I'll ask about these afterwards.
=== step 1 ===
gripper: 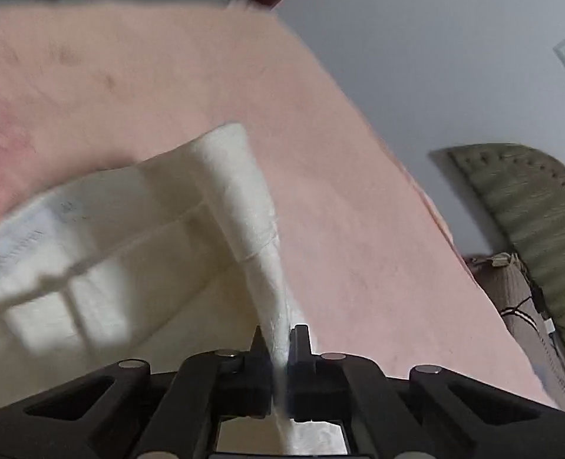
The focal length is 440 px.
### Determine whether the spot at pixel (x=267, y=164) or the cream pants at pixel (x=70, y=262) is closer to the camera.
cream pants at pixel (x=70, y=262)

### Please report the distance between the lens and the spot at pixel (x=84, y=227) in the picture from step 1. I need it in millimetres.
183

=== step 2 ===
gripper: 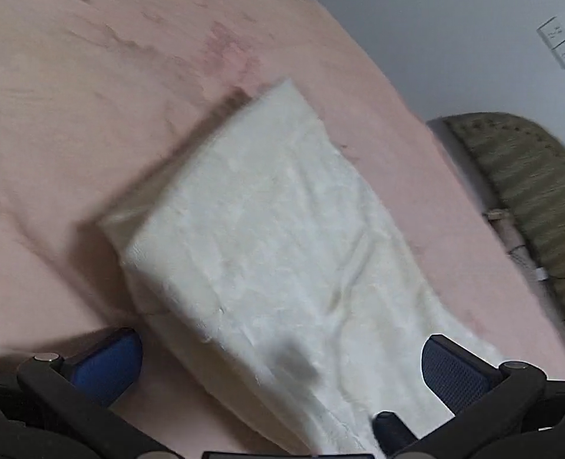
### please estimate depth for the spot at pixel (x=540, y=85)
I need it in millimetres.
1312

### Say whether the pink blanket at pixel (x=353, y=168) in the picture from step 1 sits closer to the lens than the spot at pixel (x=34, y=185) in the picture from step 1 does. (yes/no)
No.

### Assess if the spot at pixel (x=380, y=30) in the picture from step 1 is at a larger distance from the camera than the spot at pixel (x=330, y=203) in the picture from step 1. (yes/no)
Yes.

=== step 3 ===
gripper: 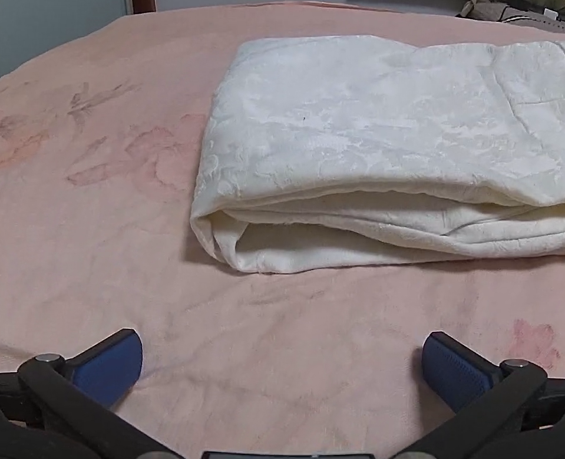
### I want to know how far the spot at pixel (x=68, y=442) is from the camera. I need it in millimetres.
61

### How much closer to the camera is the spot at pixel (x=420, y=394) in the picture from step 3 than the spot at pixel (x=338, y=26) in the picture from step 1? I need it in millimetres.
1186

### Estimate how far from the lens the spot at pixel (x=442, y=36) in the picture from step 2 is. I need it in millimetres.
1374

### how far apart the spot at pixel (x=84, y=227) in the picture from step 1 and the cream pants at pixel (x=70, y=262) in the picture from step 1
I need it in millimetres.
19

